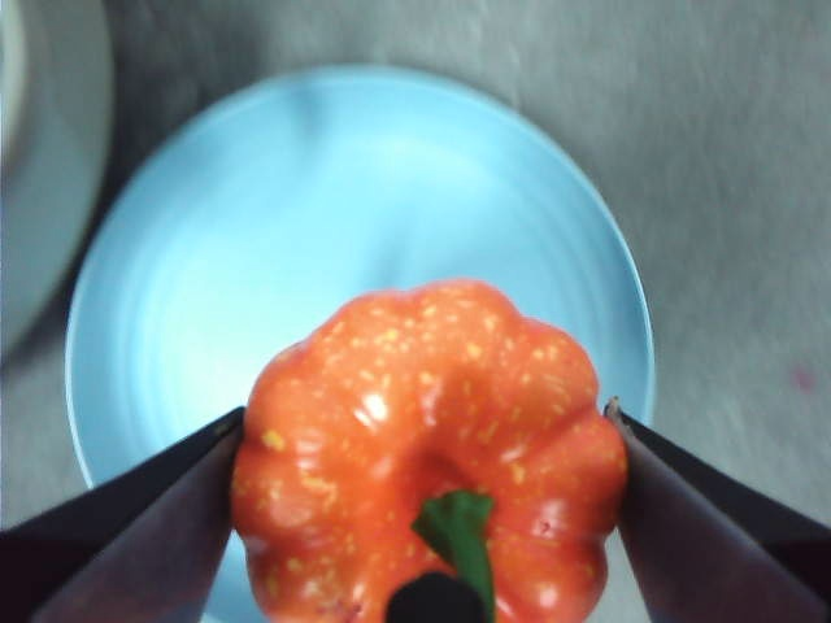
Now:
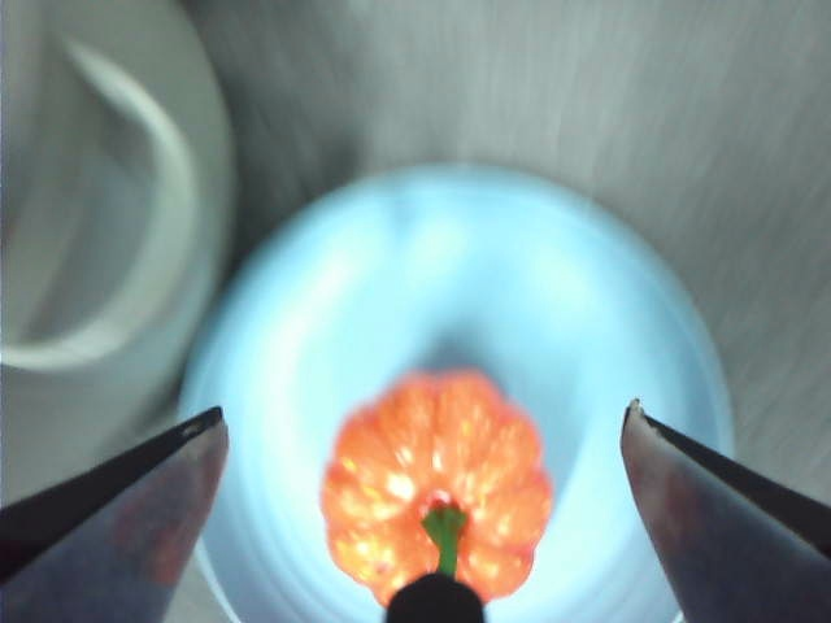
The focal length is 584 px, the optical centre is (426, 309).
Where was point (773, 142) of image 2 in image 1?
[693, 54]
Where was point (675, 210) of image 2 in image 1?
[598, 124]
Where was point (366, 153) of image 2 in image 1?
[272, 52]
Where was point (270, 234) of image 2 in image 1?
[164, 142]
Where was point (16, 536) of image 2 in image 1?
on the gripper
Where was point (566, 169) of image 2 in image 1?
[489, 77]
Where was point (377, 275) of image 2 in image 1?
[288, 189]
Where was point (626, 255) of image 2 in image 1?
[549, 167]
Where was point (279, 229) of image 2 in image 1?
[174, 136]
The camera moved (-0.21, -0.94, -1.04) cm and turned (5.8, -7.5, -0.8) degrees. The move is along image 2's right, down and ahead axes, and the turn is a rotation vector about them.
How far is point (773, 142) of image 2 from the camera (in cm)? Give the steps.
In image 1: (693, 54)
Lens distortion: small
With the camera's turn undone = (693, 54) rotated by (-5.8, 7.5, 0.8) degrees = (782, 111)
Shift in y = 111 − 142 = -31 px
Pixels from centre = 111 − 309 = -198 px
Depth = (focal length × move down − pixels from centre × move ahead) / shift = (584 × (-0.94) − (-198) × (-1.04)) / (-31) = (-548.96 − 205.92) / (-31) = -754.88 / (-31) = 24.4 cm
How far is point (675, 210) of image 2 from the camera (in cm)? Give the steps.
In image 1: (598, 124)
Lens distortion: small
With the camera's turn undone = (598, 124) rotated by (-5.8, 7.5, 0.8) degrees = (681, 183)
Shift in y = 183 − 210 = -27 px
Pixels from centre = 183 − 309 = -126 px
Depth = (focal length × move down − pixels from centre × move ahead) / shift = (584 × (-0.94) − (-126) × (-1.04)) / (-27) = (-548.96 − 131.04) / (-27) = -680 / (-27) = 25.2 cm
